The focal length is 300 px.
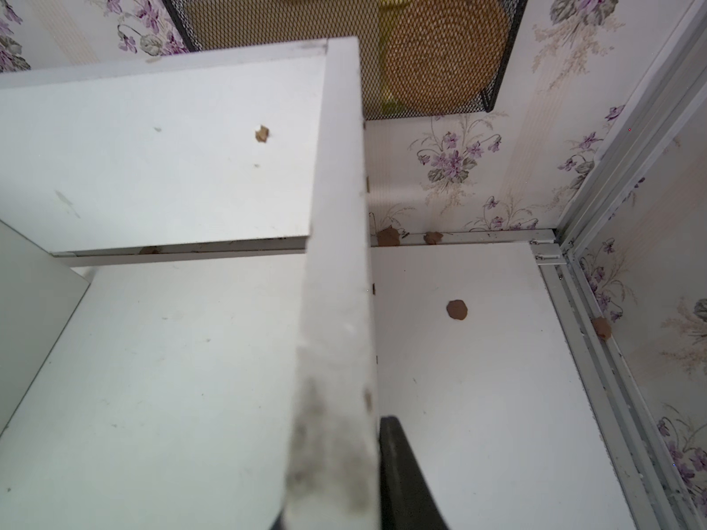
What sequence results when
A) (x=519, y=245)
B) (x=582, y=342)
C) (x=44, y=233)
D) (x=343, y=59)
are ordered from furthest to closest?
1. (x=519, y=245)
2. (x=582, y=342)
3. (x=44, y=233)
4. (x=343, y=59)

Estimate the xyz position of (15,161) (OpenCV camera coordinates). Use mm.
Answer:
(-148, -42, 129)

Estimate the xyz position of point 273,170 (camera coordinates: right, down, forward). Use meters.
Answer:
(-0.035, -0.038, 0.128)

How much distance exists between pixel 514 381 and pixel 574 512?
12.5 centimetres

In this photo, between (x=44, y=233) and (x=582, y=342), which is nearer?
(x=44, y=233)

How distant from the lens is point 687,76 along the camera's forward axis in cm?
31.6

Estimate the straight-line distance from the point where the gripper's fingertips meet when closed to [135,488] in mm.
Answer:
106

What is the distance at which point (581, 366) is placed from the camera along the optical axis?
0.397m

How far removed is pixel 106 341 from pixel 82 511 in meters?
0.073

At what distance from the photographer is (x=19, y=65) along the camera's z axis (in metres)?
0.366

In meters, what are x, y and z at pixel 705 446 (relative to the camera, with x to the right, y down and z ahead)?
(0.393, 0.189, 0.333)

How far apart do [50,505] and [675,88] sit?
1.949 ft

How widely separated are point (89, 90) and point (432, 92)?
0.833ft

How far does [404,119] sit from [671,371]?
1.456 ft

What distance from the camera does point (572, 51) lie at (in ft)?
1.065

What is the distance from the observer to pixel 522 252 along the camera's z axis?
479mm

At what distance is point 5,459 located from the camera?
0.436 ft

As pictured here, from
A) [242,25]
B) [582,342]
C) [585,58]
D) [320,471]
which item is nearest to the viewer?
[320,471]

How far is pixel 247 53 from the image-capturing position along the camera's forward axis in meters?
0.103

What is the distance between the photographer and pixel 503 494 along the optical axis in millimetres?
319

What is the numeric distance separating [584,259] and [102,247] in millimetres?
629

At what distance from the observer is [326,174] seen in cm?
7.4

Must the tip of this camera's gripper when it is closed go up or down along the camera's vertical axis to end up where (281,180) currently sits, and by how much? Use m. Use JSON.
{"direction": "up", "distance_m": 0.085}

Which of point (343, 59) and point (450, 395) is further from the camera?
point (450, 395)

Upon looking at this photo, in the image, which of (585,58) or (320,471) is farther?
(585,58)

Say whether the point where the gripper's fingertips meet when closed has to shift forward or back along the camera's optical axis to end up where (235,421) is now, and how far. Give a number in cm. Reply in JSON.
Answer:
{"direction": "forward", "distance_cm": 3.5}

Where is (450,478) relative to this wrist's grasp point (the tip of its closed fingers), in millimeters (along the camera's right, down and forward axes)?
(106, 170, 234)
